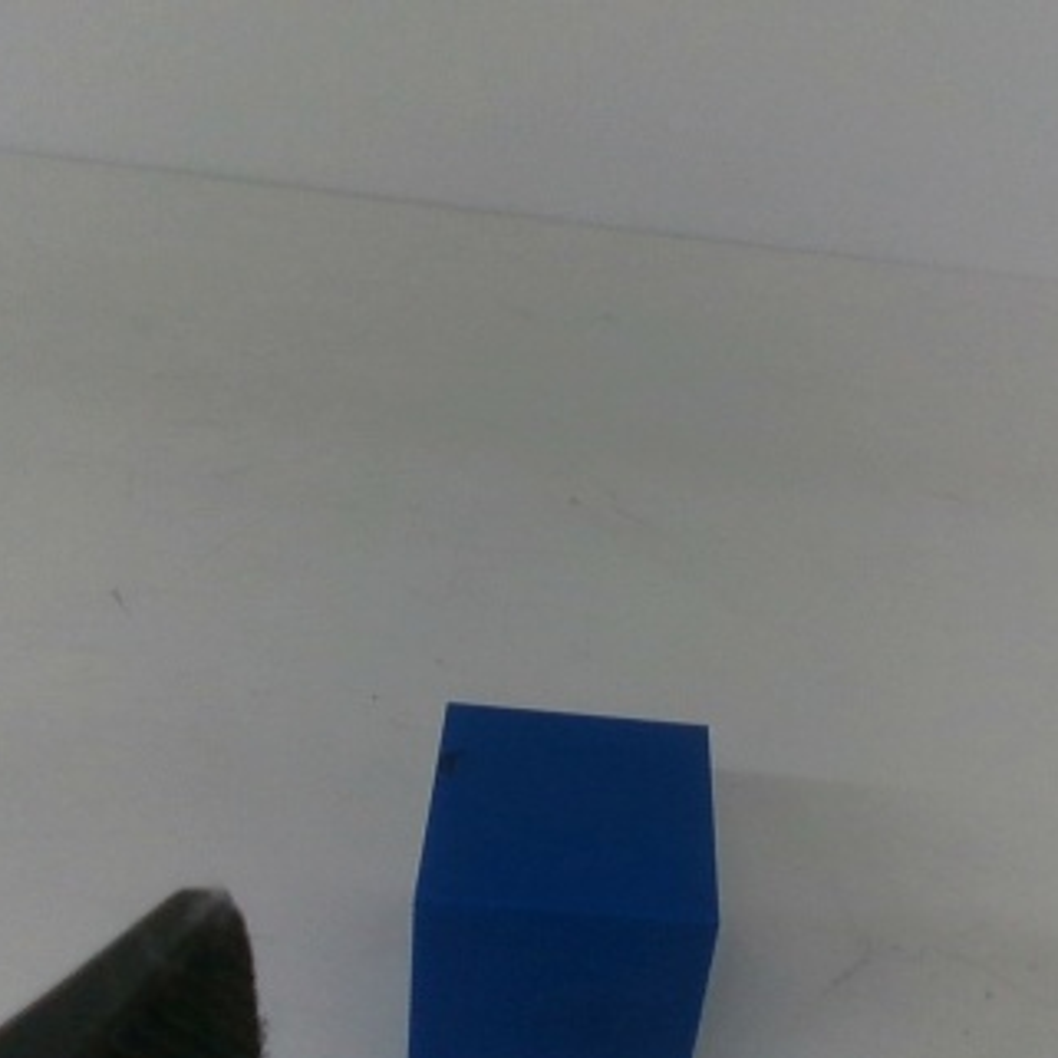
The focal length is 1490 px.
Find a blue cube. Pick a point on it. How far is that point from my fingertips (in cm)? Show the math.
Where the fingertips would meet: at (686, 1002), depth ~ 11.9 cm
Blue cube: at (568, 868), depth ~ 24.5 cm
Ahead = object depth - fingertip depth = 24.5 - 11.9 = 12.6 cm
Right of the fingertips ~ -1.2 cm
Down from the fingertips ~ 1.2 cm
Total distance = sqrt(ahead**2 + right**2 + down**2) = sqrt(12.6**2 + (-1.2)**2 + 1.2**2) = 12.7 cm
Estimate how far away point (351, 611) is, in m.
0.386
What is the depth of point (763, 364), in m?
0.533
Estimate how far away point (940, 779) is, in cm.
35.5
